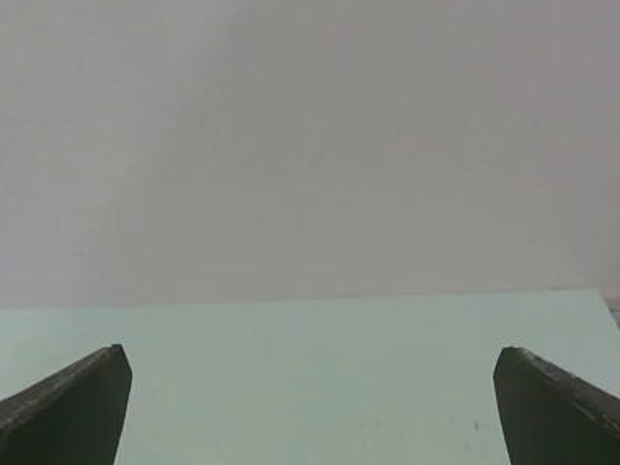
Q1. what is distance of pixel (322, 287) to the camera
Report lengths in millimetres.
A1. Approximately 799 millimetres

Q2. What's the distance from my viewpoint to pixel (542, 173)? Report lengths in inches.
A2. Approximately 27.6 inches

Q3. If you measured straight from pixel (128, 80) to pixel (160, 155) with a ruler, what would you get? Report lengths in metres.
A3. Approximately 0.088 metres

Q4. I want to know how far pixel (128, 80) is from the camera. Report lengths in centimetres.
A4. Approximately 70.5 centimetres

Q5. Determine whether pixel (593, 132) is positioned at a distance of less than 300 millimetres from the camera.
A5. No

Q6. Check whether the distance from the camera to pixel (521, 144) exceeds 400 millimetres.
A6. Yes

